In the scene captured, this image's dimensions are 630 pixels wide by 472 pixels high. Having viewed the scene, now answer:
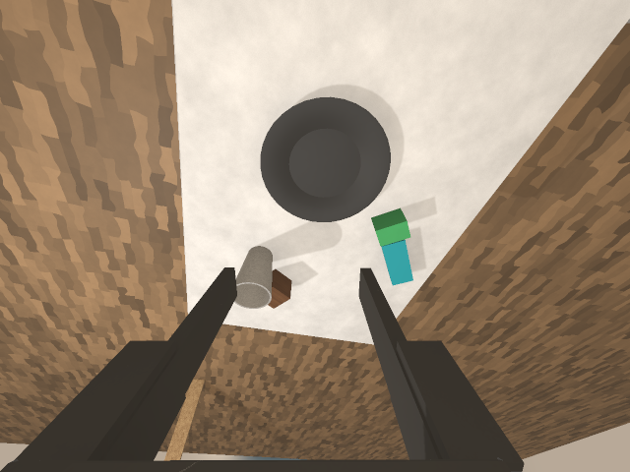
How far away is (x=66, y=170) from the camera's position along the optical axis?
41.29 inches

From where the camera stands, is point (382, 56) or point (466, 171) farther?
point (466, 171)

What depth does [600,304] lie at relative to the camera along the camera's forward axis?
1635 millimetres

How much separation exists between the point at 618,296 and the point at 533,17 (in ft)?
7.118

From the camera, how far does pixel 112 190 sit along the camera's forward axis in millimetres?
1105

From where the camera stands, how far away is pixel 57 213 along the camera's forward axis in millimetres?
1175

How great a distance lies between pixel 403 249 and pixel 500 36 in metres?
0.313

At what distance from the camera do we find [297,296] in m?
0.585

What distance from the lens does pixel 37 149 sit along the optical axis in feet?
3.268

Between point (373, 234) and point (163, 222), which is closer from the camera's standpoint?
point (373, 234)

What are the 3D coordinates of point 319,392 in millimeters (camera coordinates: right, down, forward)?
(41, 1470, 2415)

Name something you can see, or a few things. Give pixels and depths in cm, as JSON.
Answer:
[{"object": "block", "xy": [391, 227], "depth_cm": 42.0}, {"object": "plate", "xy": [325, 159], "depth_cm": 38.5}, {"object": "cup", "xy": [257, 274], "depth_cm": 42.5}]

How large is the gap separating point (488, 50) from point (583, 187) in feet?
4.129

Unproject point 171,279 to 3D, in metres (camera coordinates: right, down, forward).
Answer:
(-0.806, 0.246, 1.451)

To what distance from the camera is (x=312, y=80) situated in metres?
0.326

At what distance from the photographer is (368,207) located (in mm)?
443

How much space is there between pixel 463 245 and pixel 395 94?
3.944ft

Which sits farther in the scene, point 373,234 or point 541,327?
point 541,327
